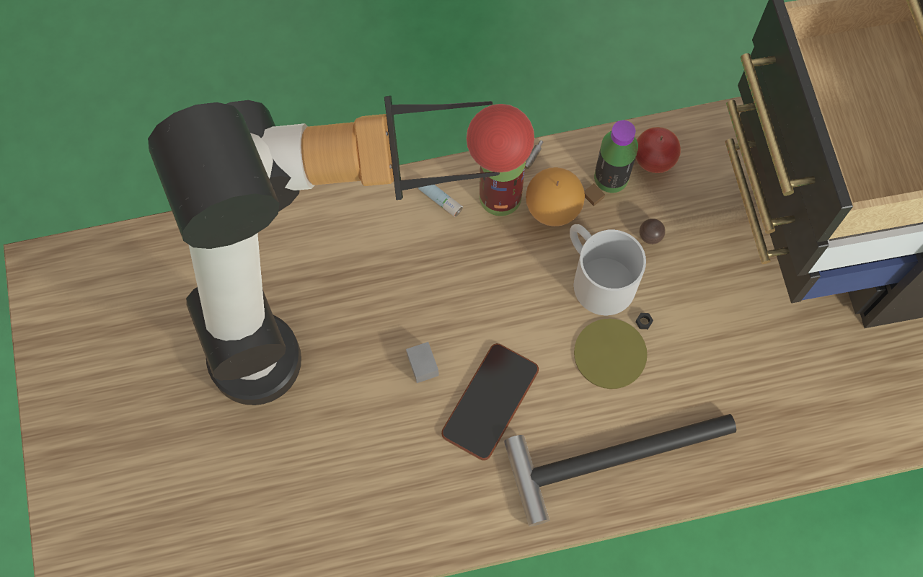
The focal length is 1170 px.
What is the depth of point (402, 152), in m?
2.489
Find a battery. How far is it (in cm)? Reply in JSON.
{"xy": [442, 199], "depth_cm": 159.3}
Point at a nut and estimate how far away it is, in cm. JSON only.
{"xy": [644, 316], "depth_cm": 154.5}
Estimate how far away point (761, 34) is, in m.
1.295
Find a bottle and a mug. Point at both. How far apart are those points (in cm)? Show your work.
Bottle: pixel (616, 157), depth ≈ 152.2 cm
Mug: pixel (607, 269), depth ≈ 157.1 cm
Difference in the image plane ≈ 14.4 cm
Depth difference = 157.1 - 152.2 = 4.9 cm
Total distance = sqrt(difference in the image plane^2 + depth difference^2) = sqrt(14.4^2 + 4.9^2) = 15.2 cm
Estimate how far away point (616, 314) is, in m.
1.553
